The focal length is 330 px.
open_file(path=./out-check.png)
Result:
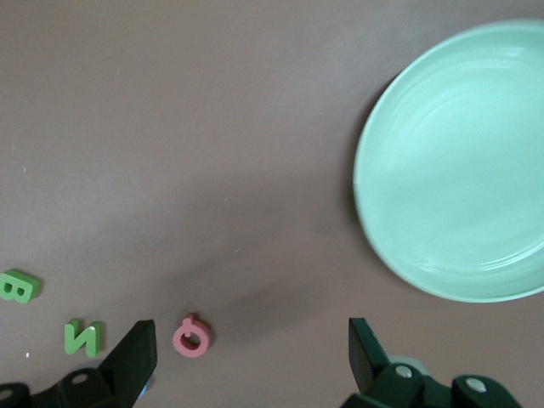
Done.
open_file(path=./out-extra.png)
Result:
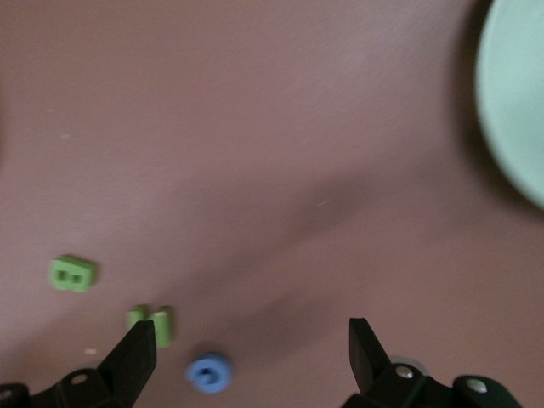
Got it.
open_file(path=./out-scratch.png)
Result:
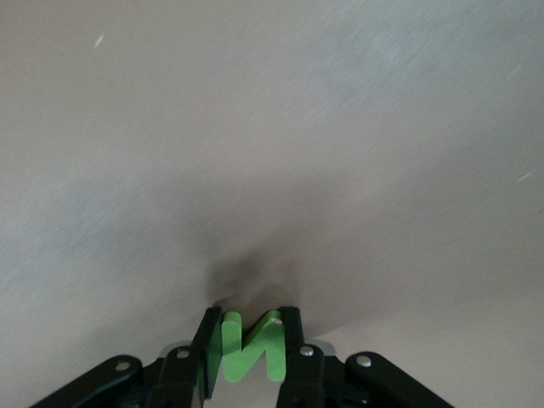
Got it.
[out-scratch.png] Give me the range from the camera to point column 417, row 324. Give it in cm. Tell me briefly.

16.1 centimeters from the camera.

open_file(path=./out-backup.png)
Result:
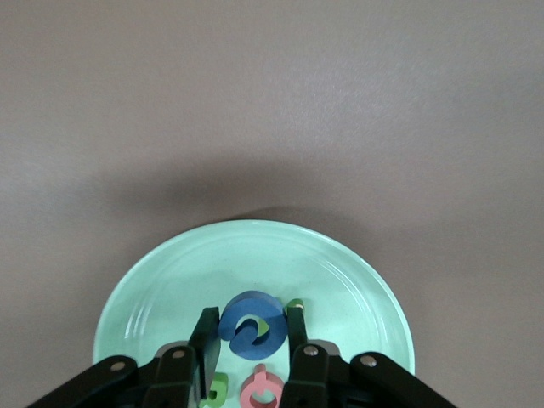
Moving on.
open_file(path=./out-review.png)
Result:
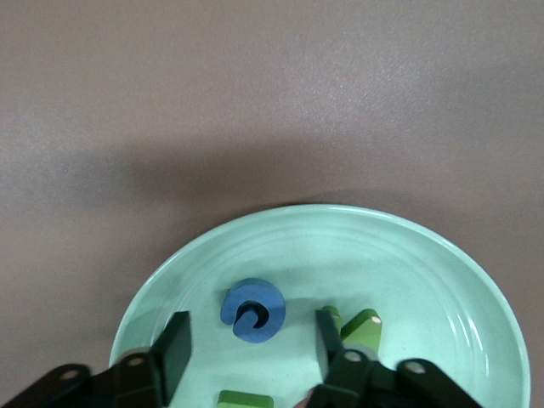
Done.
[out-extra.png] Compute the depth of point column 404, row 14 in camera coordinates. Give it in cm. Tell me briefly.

Around 20.4 centimeters.

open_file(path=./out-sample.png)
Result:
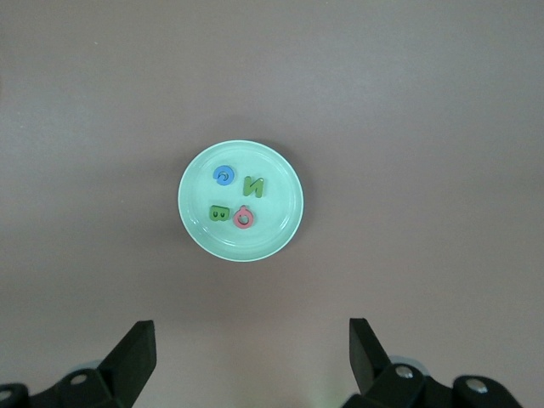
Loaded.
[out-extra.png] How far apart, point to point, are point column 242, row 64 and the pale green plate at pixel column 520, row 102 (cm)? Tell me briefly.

It's about 17.8 centimeters.

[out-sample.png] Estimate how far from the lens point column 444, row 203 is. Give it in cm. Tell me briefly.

Approximately 53.2 centimeters.

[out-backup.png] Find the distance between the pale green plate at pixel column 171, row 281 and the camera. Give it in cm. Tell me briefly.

Approximately 21.3 centimeters.

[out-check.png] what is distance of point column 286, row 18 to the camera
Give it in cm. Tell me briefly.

Somewhere near 24.6 centimeters.

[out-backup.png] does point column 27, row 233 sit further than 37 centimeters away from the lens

Nope.

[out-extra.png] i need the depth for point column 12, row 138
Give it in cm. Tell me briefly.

Depth: 24.3 centimeters.

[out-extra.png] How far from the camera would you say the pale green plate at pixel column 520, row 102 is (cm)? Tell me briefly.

I'd estimate 20.4 centimeters.

